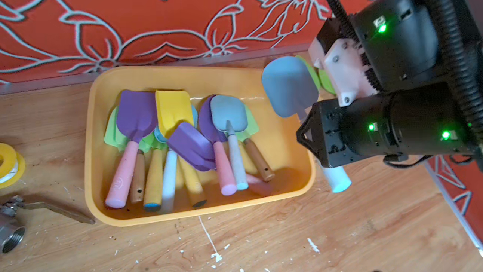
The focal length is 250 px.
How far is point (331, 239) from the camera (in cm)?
47.4
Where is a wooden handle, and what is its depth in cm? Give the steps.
Pixel: (255, 155)
Edges: (244, 140), (270, 180)
Apparent size = √((270 - 244)² + (180 - 140)²) = 48 px
True size ≈ 9.1 cm
Depth = focal length · true size / apparent size = 250 · 9.1 / 48 = 47.4 cm
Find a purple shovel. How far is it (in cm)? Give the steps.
Pixel: (135, 113)
Edges: (125, 204), (141, 92)
Apparent size = √((141 - 125)² + (204 - 92)²) = 113 px
True size ≈ 18.9 cm
Depth = focal length · true size / apparent size = 250 · 18.9 / 113 = 41.8 cm
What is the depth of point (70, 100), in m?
0.445
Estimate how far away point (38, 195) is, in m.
0.372
